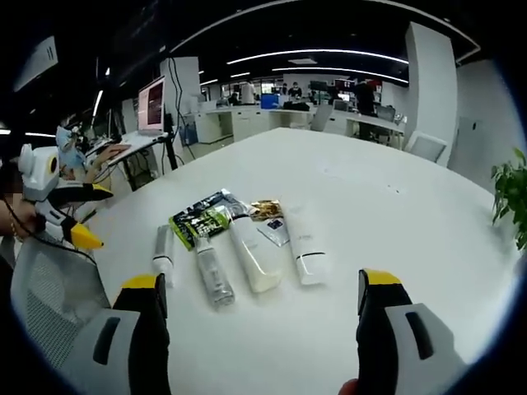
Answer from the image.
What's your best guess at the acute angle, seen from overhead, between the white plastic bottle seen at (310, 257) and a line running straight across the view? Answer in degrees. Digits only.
88
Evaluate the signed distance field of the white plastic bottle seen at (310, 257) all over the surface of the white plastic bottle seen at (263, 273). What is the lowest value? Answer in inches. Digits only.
0.9
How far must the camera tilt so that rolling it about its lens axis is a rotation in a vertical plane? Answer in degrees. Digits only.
33
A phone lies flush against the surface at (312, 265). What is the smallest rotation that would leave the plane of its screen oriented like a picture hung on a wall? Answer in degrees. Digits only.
85
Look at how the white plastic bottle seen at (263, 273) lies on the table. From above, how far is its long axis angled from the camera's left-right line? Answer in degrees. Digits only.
69
